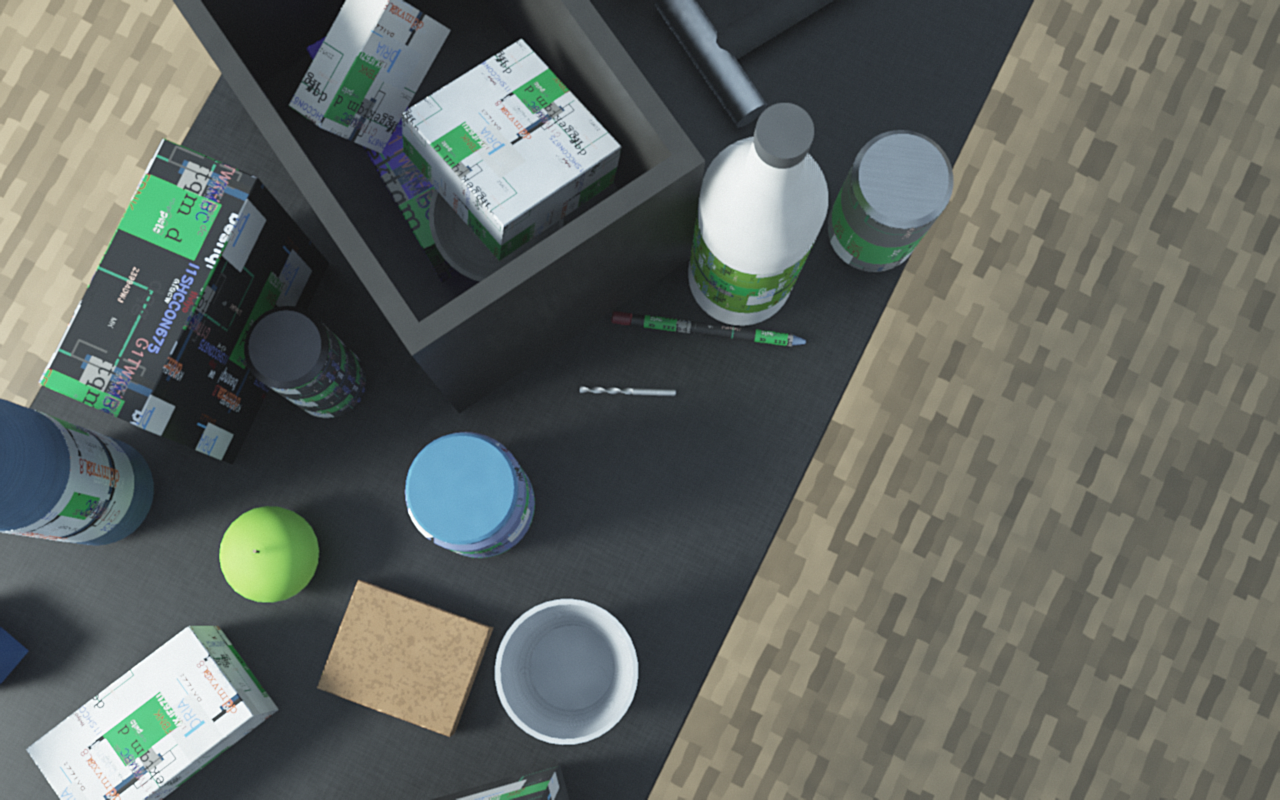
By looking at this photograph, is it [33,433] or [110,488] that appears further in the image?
[110,488]

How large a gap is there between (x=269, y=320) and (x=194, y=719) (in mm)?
262

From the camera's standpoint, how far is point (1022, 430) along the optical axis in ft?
6.082

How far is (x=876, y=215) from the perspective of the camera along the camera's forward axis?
0.910 m

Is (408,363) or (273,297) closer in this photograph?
(273,297)

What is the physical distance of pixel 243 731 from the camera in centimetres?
94.9

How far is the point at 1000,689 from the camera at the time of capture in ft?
5.910

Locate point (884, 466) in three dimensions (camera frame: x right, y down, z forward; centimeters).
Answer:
(31.8, 8.6, 184.5)

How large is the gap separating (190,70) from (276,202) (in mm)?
1165

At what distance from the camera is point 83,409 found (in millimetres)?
1009

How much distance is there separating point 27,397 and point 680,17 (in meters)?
1.200

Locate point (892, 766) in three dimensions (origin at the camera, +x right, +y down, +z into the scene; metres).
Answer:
(0.318, 0.461, 1.786)

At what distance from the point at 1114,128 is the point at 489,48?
3.791 ft

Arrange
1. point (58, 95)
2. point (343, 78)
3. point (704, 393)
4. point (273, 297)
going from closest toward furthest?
point (343, 78) < point (273, 297) < point (704, 393) < point (58, 95)

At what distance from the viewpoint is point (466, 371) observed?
90.8cm

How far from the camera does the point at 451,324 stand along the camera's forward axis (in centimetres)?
79.5

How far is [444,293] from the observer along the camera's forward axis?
1020 millimetres
